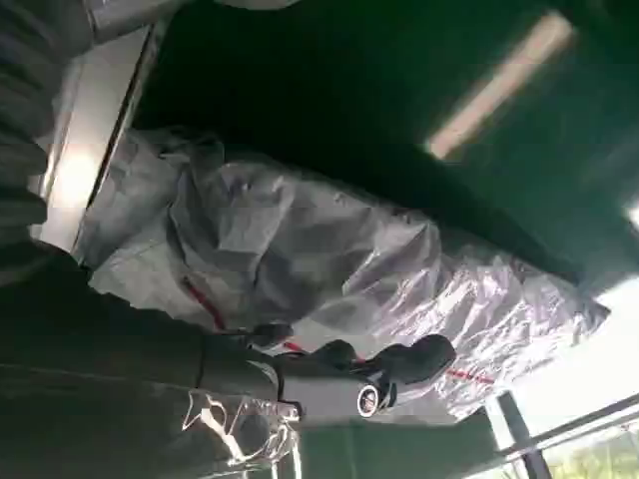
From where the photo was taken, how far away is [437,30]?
27.9 cm

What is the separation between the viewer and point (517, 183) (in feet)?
1.213

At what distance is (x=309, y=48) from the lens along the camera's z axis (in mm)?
283

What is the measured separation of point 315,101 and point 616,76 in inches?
8.86

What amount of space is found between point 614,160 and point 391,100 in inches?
8.38

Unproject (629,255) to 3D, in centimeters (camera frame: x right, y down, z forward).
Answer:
(33.9, 1.8, 45.1)

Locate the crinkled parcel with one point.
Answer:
[337, 270]

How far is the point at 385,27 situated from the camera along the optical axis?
0.277 m

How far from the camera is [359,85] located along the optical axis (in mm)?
301

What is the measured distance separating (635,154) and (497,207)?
123mm

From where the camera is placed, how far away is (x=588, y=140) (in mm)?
345

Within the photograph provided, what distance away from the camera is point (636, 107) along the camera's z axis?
327 millimetres

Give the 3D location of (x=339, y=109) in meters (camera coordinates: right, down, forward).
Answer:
(0.015, -0.094, 0.312)

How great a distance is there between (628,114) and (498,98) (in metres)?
0.115

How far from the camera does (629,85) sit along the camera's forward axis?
314 millimetres
